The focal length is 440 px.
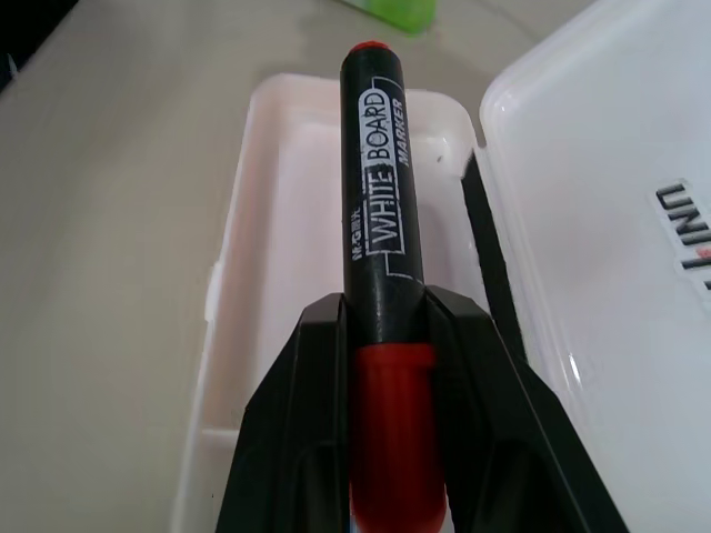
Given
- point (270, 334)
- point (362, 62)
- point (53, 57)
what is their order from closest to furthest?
point (362, 62) < point (270, 334) < point (53, 57)

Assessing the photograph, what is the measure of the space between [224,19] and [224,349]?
20.0 centimetres

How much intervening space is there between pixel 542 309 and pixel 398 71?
9.1 centimetres

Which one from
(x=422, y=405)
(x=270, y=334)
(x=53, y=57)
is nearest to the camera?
(x=422, y=405)

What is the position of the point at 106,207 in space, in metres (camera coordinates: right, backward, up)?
(-0.094, -0.167, 0.023)

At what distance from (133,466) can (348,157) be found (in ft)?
0.34

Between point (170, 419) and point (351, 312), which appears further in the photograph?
point (170, 419)

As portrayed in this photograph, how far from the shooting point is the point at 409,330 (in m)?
0.08

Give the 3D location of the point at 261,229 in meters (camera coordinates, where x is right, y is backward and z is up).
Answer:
(-0.034, -0.168, 0.014)

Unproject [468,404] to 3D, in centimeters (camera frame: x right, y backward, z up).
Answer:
(1.7, -6.3, -2.0)

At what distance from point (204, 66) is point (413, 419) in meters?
0.21

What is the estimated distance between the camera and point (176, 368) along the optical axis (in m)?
0.14

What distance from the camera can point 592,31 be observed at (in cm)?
17.4

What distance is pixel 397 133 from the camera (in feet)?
0.36

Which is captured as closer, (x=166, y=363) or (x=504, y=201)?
(x=166, y=363)

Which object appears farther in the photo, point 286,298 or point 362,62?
point 286,298

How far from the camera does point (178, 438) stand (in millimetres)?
126

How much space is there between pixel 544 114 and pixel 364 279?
134 mm

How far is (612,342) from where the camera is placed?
130 mm

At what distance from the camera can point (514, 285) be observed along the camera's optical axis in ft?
0.51

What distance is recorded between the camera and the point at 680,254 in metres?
0.12

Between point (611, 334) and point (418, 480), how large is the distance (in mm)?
91

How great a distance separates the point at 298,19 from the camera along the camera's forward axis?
0.26 m
